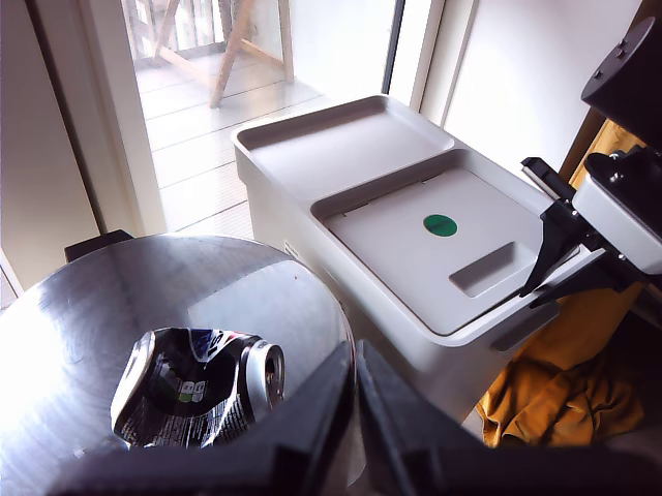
The camera is separated from the recycling bin seen at (341, 156) by 23.1 inches.
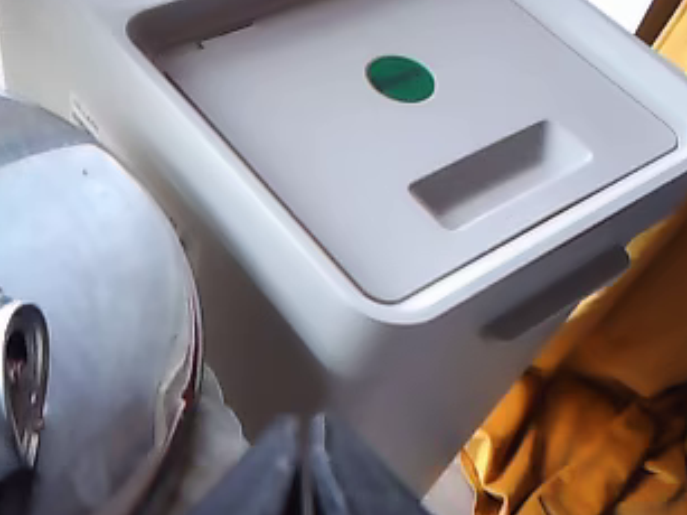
The camera is separated from the green round emblem seen at (397, 77) by 20.5 inches.
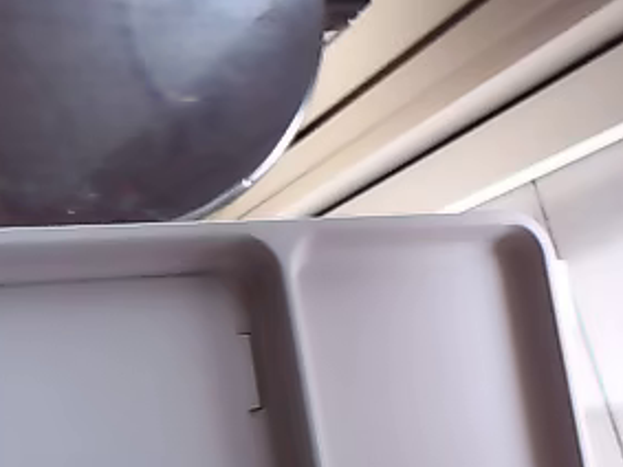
The camera is separated from the bin seen at (408, 393) by 19.9 inches.
